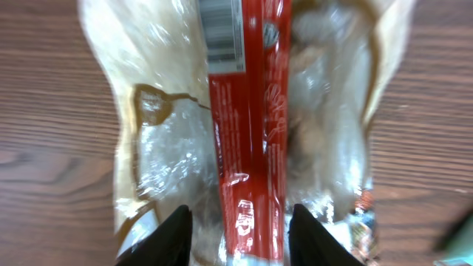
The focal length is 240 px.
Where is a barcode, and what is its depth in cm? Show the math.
Position in the image: (225, 58)
Edge pixels: (205, 37), (242, 34)
Span in pixels = √((242 − 205)² + (37 − 34)²) = 37 px
Real span ≈ 1.3 cm
Distance = focal length × real span / span in pixels = 240 × 1.3 / 37 = 8.4 cm
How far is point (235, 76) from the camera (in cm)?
8.6
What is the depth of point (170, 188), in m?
0.123
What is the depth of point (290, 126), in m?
0.098
